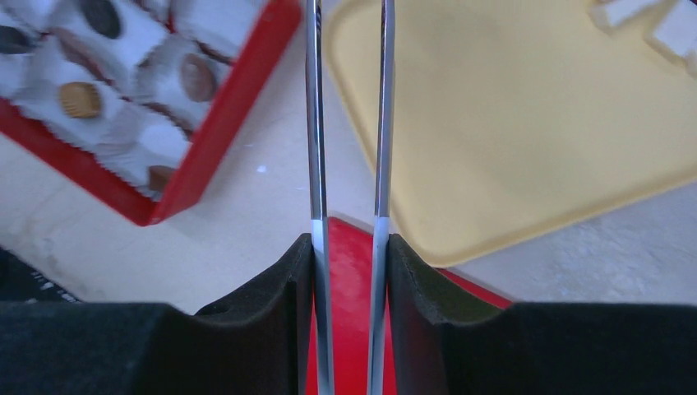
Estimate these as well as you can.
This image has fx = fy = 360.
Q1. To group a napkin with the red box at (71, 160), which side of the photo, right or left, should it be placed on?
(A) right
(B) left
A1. (B)

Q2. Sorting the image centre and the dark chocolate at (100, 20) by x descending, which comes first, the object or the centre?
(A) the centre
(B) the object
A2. (A)

